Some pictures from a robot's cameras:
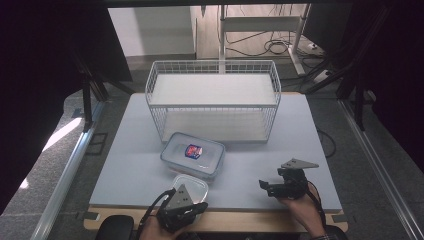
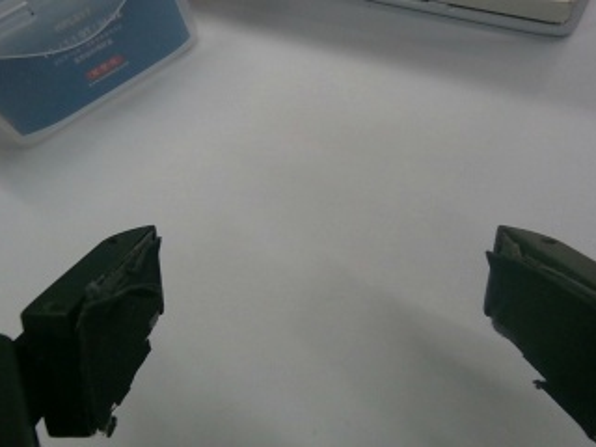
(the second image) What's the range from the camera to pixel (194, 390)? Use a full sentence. Seen from the camera, pixel (194, 390) lies at a depth of 132 mm.
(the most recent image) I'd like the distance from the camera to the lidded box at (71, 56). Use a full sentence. The range from the camera to the lidded box at (71, 56) is 182 mm.
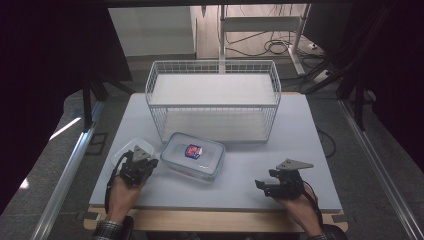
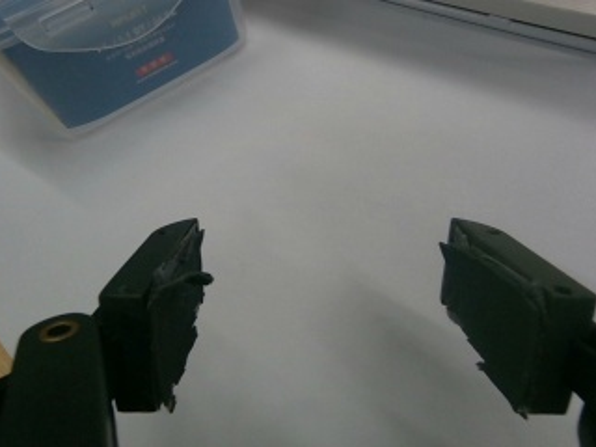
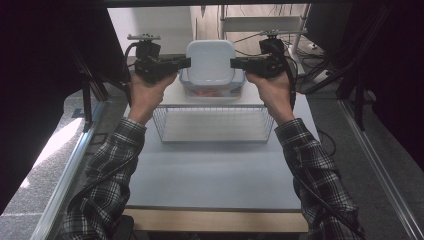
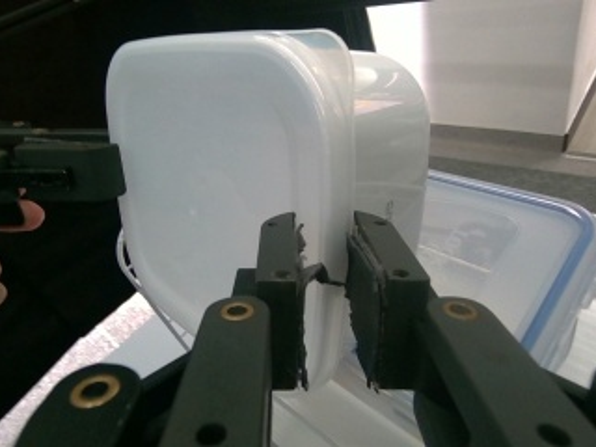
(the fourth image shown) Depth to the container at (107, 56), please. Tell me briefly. The camera depth at the container at (107, 56) is 179 mm.
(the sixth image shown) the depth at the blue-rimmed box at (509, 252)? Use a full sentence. Seen from the camera, the blue-rimmed box at (509, 252) lies at a depth of 183 mm.
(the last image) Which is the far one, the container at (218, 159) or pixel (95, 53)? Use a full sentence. Of the pair the container at (218, 159) and pixel (95, 53), the one farther out is pixel (95, 53).
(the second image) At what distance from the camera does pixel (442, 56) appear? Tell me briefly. Looking through the camera, pixel (442, 56) is about 189 mm away.
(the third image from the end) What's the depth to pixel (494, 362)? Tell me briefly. The camera is separated from pixel (494, 362) by 80 mm.
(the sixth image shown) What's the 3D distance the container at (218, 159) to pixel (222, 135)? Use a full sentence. Measured point to point, the container at (218, 159) and pixel (222, 135) are 11 mm apart.
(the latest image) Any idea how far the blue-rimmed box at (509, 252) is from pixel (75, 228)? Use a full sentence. Between the blue-rimmed box at (509, 252) and pixel (75, 228), the distance is 1255 mm.
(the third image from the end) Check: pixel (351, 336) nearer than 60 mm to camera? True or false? False
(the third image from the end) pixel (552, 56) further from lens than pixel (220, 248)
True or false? True
